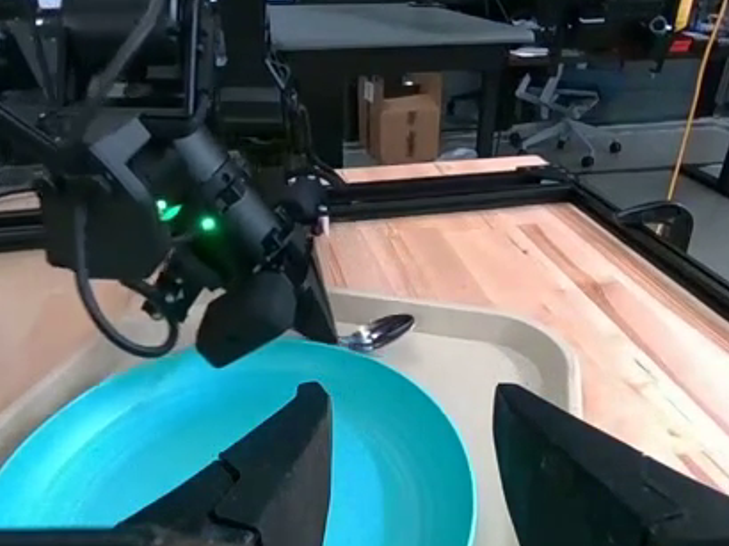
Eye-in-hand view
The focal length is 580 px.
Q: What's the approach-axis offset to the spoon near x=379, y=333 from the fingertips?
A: 31.5 centimetres
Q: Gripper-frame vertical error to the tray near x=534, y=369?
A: down: 13.2 centimetres
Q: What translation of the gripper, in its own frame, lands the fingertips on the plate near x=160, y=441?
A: left: 13.9 centimetres, down: 14.5 centimetres, forward: 21.0 centimetres
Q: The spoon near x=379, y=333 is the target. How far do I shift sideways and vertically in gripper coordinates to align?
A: left: 0.2 centimetres, down: 11.6 centimetres
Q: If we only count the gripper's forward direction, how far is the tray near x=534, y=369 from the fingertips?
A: 28.5 centimetres
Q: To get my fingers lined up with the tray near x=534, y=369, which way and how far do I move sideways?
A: right: 11.0 centimetres
